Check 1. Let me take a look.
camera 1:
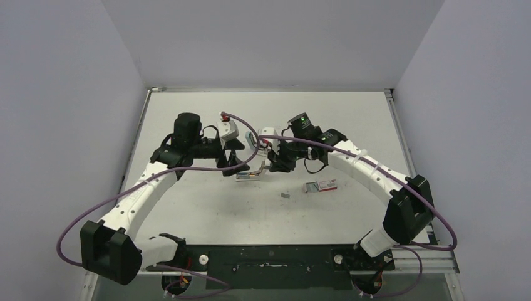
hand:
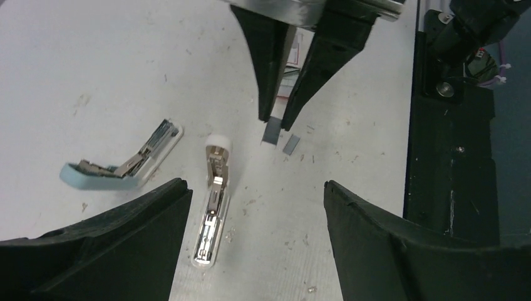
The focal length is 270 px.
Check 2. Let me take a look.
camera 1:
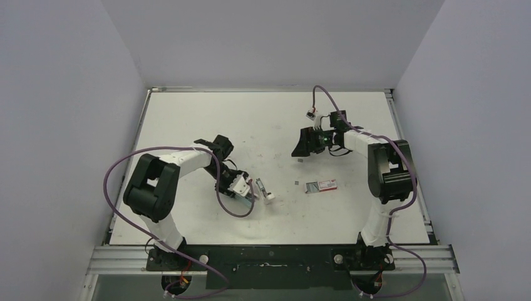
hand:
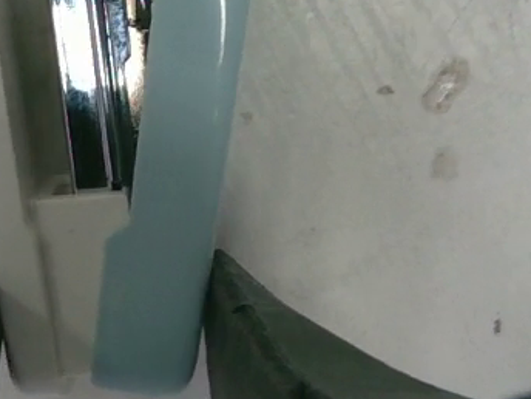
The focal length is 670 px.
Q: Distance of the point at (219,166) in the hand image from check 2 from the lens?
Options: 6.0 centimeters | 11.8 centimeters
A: 11.8 centimeters
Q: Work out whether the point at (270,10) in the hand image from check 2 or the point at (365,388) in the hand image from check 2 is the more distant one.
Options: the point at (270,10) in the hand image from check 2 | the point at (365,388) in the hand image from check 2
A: the point at (270,10) in the hand image from check 2
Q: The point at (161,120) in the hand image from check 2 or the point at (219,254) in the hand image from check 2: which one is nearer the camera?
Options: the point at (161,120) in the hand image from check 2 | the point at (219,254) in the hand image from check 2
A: the point at (161,120) in the hand image from check 2
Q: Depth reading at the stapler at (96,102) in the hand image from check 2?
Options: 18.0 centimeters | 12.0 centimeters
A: 12.0 centimeters
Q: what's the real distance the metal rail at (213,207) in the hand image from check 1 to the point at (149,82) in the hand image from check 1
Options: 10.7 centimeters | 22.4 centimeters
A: 22.4 centimeters
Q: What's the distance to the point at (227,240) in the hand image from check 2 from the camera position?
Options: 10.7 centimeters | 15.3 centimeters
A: 15.3 centimeters
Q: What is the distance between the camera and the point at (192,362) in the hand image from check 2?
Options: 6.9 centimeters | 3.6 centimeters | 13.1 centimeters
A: 13.1 centimeters
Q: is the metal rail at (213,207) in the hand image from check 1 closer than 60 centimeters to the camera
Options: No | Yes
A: Yes
